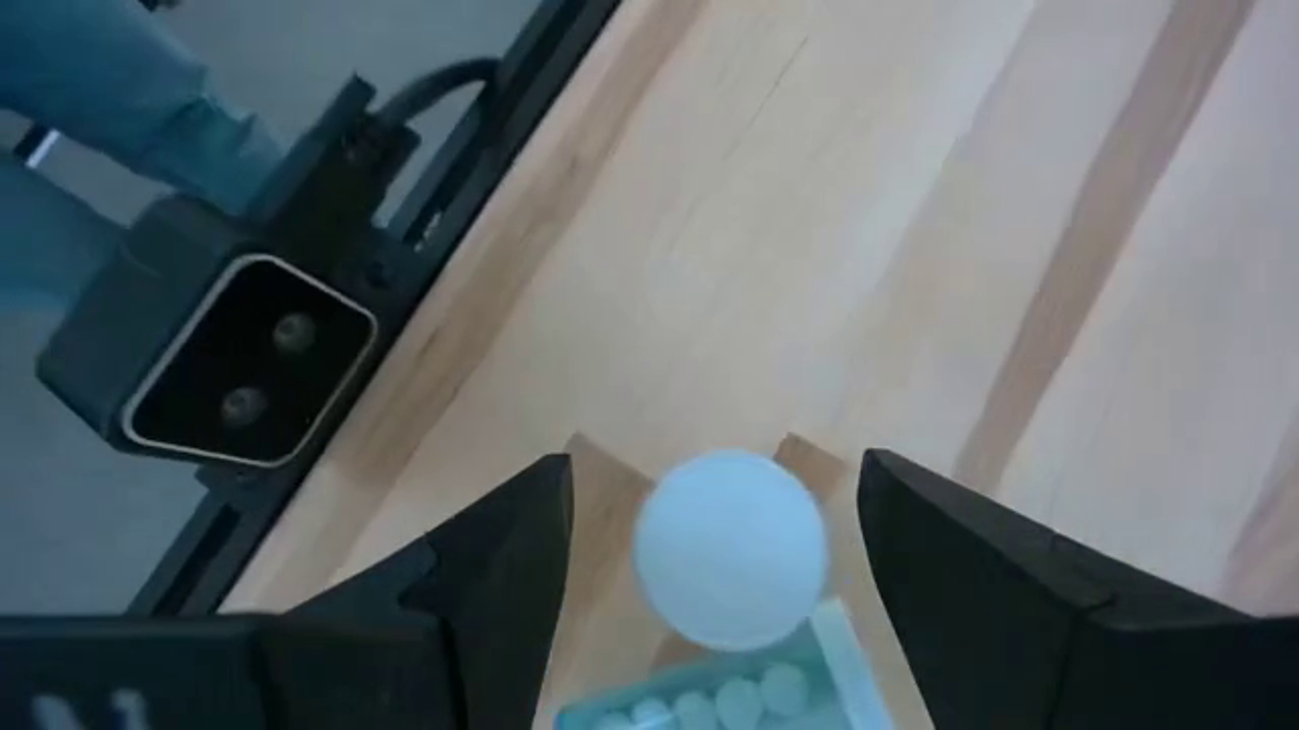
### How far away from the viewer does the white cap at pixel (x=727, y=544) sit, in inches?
Estimated at 3.4 inches.

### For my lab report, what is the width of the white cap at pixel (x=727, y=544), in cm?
That'd be about 2.5 centimetres.

